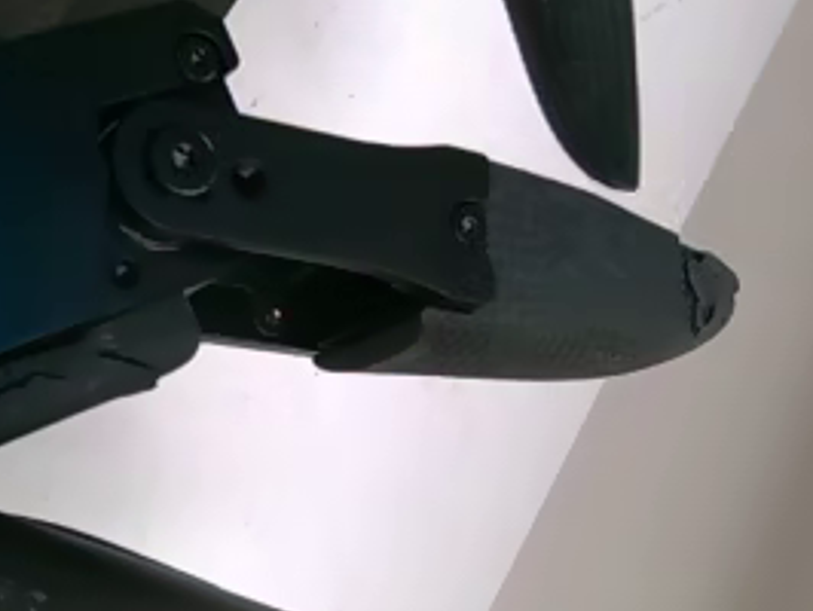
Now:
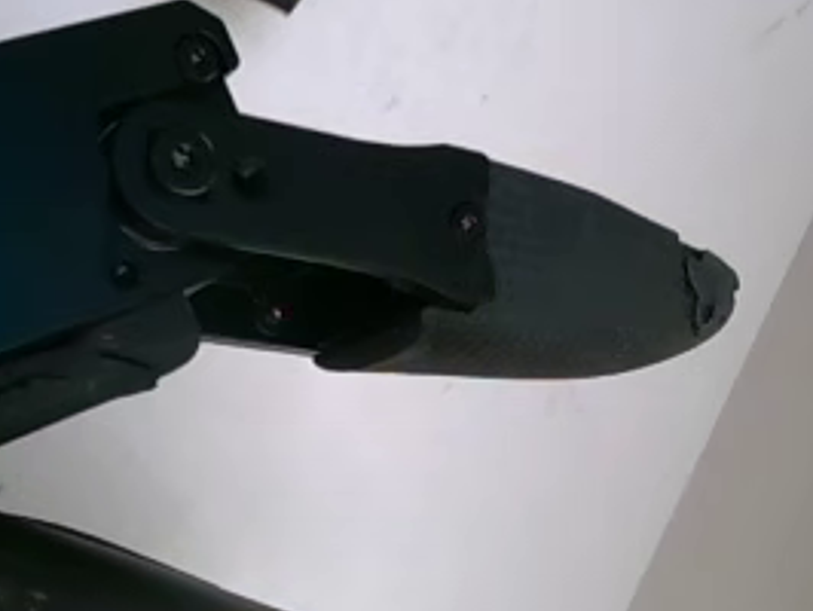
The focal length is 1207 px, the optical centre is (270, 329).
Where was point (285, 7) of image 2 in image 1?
hidden
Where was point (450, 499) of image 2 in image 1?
[319, 484]
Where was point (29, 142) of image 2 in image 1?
on the gripper
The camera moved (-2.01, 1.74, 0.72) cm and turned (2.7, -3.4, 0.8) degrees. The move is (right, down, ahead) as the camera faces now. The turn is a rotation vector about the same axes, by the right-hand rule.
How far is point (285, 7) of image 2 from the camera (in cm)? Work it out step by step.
Match in image 1: hidden, so can't triangulate
Estimated depth ~ 24.4 cm
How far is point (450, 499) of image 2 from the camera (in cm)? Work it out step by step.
Match in image 1: (319, 484)
Lens distortion: small
With the camera's turn undone = (319, 484) rotated by (-2.7, 3.4, -0.8) degrees = (394, 542)
Shift in x = 394 - 450 = -56 px
Pixels from centre = 394 - 270 = 124 px
Depth = (focal length * move right - pixels from centre * move ahead) / shift = (1207 * (-2.01) - 124 * 0.72) / (-56) = (-2426.07 - 89.28) / (-56) = -2515.35 / (-56) = 44.9 cm
